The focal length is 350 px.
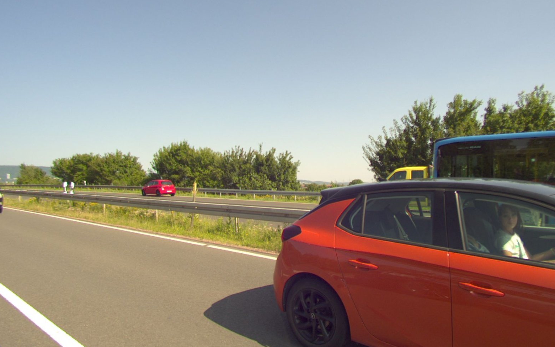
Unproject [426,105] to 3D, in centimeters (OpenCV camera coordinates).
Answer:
(1037, -459, 2496)

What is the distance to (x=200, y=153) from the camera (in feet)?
130

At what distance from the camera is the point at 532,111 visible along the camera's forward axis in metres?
22.4

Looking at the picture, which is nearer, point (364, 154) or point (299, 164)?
point (364, 154)

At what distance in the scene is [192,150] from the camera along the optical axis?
138ft

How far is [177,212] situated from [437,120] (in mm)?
19936

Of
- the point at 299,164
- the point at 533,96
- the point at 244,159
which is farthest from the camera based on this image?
the point at 244,159

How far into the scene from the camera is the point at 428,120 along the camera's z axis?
2489 centimetres

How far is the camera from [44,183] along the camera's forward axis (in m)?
69.0

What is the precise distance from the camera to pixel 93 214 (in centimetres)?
1374

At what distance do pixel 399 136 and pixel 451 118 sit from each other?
340 cm

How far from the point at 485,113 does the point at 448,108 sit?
218 cm

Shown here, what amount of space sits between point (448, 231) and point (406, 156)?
2255 cm

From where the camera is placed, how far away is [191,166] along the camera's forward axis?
39.9m

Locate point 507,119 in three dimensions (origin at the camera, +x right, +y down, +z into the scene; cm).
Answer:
(1428, -327, 2222)

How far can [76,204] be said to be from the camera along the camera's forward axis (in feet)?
53.2

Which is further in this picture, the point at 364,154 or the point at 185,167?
the point at 185,167

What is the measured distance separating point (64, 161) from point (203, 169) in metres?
35.9

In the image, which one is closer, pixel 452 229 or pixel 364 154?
pixel 452 229

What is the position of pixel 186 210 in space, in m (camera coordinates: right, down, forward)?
(-2.68, 1.05, 10.37)

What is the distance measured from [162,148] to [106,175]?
1284 centimetres

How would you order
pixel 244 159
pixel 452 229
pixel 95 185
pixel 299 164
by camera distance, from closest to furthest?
pixel 452 229, pixel 299 164, pixel 244 159, pixel 95 185

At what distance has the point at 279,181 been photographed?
1323 inches
